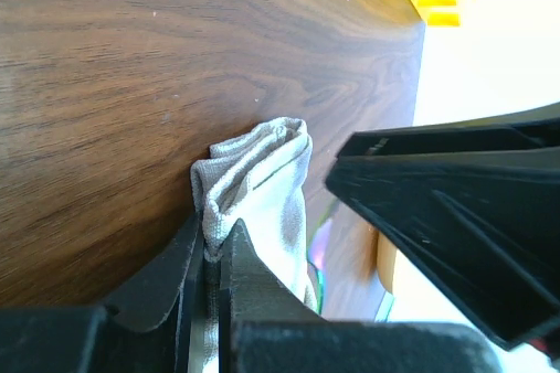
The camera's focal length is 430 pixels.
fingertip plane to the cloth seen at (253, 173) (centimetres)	0.8
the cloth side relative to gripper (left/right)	right
